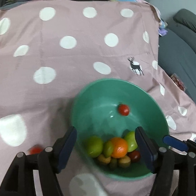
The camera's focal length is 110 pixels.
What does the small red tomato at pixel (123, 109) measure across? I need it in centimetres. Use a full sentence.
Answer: The small red tomato at pixel (123, 109) is roughly 3.2 cm across.
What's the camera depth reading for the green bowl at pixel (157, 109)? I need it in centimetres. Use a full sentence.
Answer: Looking through the camera, the green bowl at pixel (157, 109) is about 24.0 cm away.
